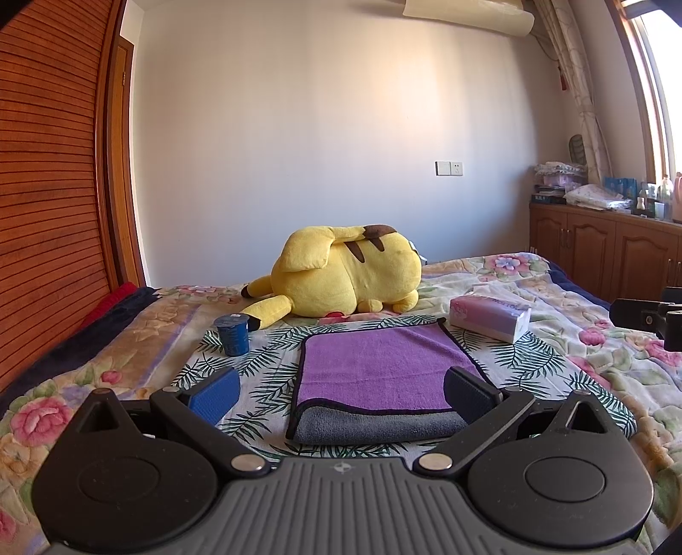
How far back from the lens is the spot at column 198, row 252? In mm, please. 1737 mm
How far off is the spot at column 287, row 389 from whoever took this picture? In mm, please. 451 mm
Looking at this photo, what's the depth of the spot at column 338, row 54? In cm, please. 143.6 cm
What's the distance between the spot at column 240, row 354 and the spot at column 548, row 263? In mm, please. 1082 mm
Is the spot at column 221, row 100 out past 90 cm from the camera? yep
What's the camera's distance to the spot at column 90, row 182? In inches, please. 25.3 in
